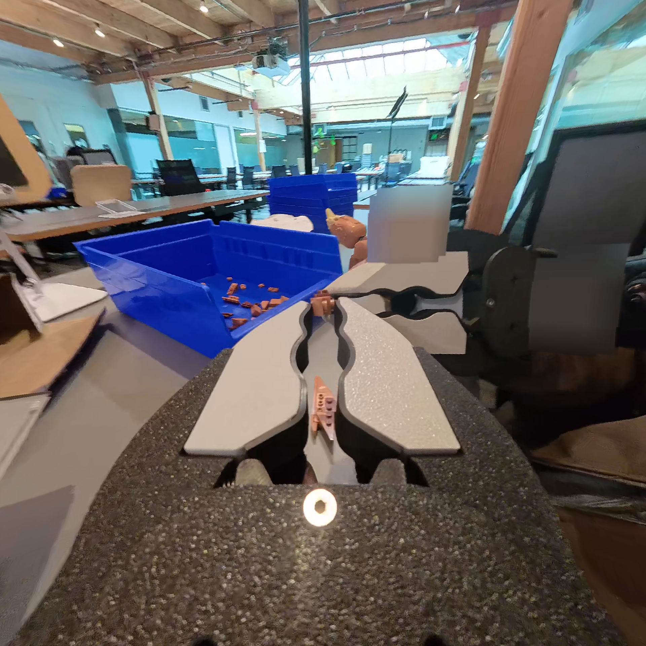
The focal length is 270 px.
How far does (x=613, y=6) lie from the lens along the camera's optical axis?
310.2cm

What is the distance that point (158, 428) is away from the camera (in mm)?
68

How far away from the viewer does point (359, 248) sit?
1.579 ft

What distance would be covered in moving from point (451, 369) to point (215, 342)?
214mm

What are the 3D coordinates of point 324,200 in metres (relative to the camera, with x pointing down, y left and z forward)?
(-0.424, -0.006, 0.941)

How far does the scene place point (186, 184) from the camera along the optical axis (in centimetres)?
300.7

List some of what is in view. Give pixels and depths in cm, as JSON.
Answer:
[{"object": "grey table", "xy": [115, 381], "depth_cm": 27.6}, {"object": "blue bin", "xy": [157, 290], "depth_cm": 28.5}]

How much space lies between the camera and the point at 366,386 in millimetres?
80

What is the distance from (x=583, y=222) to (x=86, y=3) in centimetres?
696.5

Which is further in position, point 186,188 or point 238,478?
point 186,188

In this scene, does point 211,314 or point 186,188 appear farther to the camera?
point 186,188

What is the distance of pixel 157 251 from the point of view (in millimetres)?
437

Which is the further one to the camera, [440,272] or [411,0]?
[411,0]

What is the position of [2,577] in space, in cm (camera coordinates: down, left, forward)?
(13.5, 17.1, 14.4)

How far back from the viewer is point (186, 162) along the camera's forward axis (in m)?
2.991

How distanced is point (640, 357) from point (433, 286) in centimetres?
29.2

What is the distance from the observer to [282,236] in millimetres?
422

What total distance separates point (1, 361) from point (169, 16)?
639.8 cm
